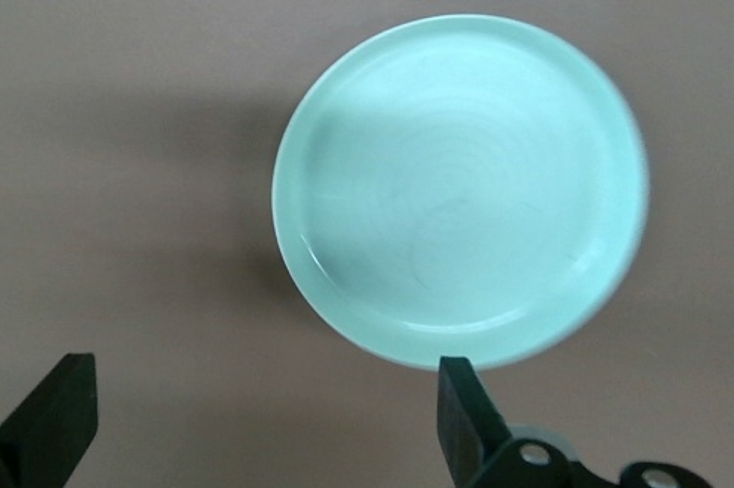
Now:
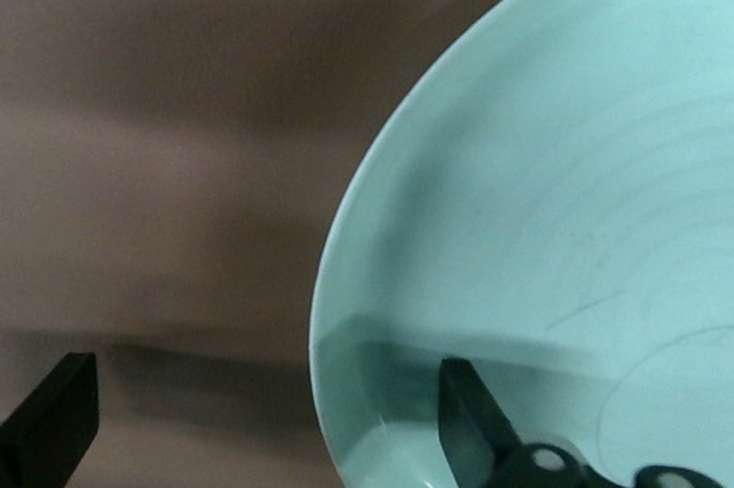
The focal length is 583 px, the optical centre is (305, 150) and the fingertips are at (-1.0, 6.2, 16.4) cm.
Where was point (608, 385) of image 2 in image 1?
[411, 234]
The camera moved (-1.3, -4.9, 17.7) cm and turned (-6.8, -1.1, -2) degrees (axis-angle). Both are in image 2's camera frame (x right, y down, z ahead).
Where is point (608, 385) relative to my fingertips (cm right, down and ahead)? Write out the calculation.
In image 1: (411, 234)
Lens distortion: small
With the camera's turn undone = (411, 234) rotated by (6.8, 1.1, 2) degrees = (420, 168)
Parallax in y = 168 - 385 = -217 px
Pixels from centre = 168 - 150 = 18 px
Depth = (focal length * move down - pixels from centre * move ahead) / parallax = (583 * (-4.9) - 18 * 17.7) / (-217) = (-2856.7 - 318.6) / (-217) = -3175.3 / (-217) = 14.6 cm
Right of the camera = (x - centre x) * depth / focal length = (608 - 305) * 14.6 / 583 = 7.6 cm
Down from the camera = (y - centre y) * depth / focal length = (385 - 150) * 14.6 / 583 = 5.9 cm
Offset = (right, down, depth) - fingertips = (7.6, 5.9, 14.6) - (-1.0, 6.2, 16.4) = (8.6, -0.3, -1.8) cm
If I closed now, would that point be between the fingertips? no
